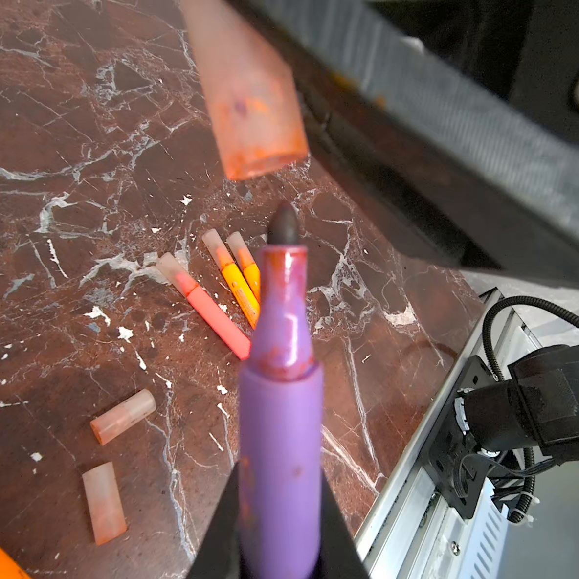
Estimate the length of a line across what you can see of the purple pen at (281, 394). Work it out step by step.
Actual span ≈ 1.4 cm
Opposite edges: (238, 394), (322, 395)
Span in pixels = sqrt((322 - 238)^2 + (395 - 394)^2) = 84 px
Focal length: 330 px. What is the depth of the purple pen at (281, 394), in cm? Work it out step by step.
Distance = focal length * actual span / span in pixels = 330 * 1.4 / 84 = 5.5 cm
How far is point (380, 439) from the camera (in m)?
0.314
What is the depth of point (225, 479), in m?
0.228
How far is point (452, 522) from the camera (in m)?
0.309
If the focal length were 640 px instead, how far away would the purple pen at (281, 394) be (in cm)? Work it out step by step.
Distance = focal length * actual span / span in pixels = 640 * 1.4 / 84 = 10.7 cm
